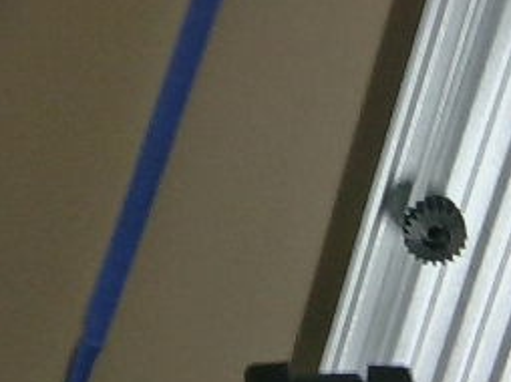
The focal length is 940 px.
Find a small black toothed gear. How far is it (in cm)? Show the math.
Position in the image: (431, 224)
Edges: (419, 202), (448, 259)
Size in the image = √((448 - 419)² + (259 - 202)²) = 64 px
True size ≈ 2.2 cm
Depth = focal length × true size / size in the image = 940 × 2.2 / 64 = 32.3 cm
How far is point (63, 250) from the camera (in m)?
0.333
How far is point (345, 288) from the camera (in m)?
0.322
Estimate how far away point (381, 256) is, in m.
0.327
